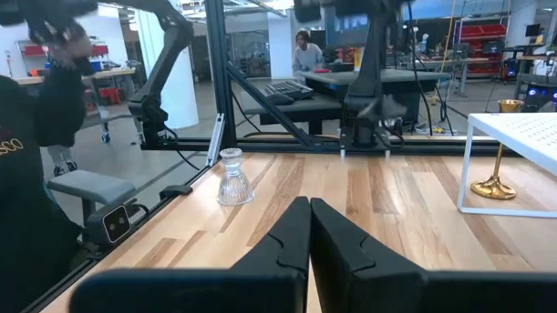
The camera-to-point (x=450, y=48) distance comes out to 3.835 m.
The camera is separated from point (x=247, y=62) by 3.985 m.
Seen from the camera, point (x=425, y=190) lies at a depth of 0.537 m.
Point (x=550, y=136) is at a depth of 0.304 m.
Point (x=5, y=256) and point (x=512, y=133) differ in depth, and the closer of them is point (x=512, y=133).
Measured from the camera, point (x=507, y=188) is 0.502 m away.
